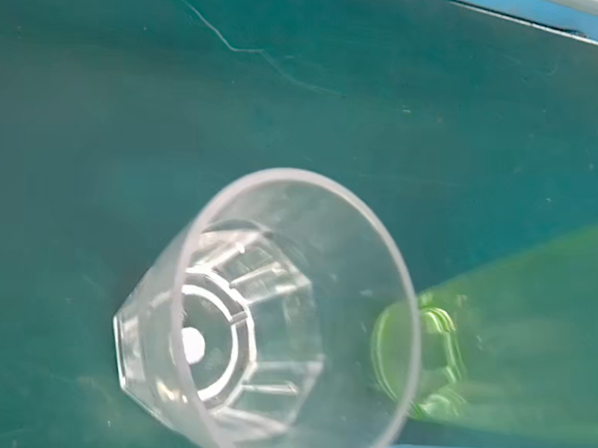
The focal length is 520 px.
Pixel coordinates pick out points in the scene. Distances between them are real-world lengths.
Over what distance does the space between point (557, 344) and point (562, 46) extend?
306 millimetres

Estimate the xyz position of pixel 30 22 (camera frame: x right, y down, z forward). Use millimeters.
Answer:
(-112, -77, 205)

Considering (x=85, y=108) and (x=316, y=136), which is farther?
(x=316, y=136)

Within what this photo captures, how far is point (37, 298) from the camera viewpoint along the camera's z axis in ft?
0.598

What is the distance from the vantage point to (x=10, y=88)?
0.194 meters

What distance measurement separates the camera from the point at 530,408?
0.675 ft

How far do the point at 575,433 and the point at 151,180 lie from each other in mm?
182

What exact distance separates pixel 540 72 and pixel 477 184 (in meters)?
0.119

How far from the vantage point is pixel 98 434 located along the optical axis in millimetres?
184

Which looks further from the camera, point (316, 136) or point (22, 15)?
point (316, 136)

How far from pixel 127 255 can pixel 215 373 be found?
0.196 ft

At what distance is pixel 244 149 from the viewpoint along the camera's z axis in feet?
0.827

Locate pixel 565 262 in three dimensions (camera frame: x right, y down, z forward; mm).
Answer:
(98, 15, 216)

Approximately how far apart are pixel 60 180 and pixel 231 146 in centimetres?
8.2

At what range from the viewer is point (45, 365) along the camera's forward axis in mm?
178

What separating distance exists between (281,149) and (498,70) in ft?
0.636

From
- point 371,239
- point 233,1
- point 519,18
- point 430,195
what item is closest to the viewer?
point 371,239

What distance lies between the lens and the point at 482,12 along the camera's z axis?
1.274ft

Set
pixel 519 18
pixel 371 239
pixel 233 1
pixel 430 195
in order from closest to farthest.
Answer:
pixel 371 239 → pixel 233 1 → pixel 430 195 → pixel 519 18

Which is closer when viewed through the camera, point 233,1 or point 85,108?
point 85,108

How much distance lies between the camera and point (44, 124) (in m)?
0.198

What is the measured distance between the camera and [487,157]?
1.174ft

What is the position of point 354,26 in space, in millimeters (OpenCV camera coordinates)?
(28, -103, 315)
